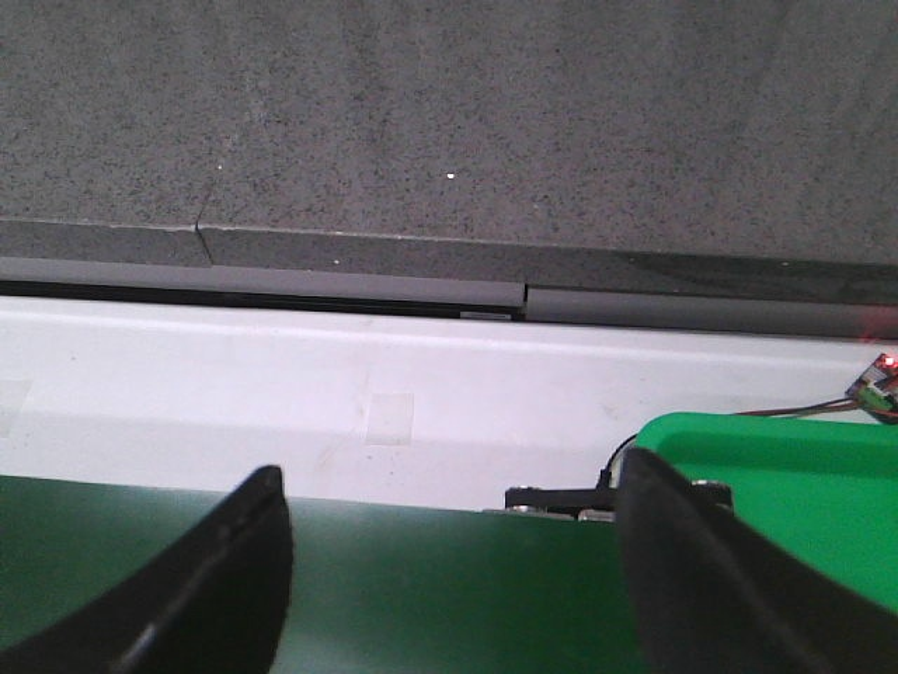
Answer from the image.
do i go right to grab the green belt at (423,591)? (Y/N)
N

Is the green tray at (786,479) positioned less than 30cm from the arm's fingertips? (Y/N)
N

Along the tool's pointing axis, how far past the tip is the green belt at (423,591)? Use cm.
about 17.8cm

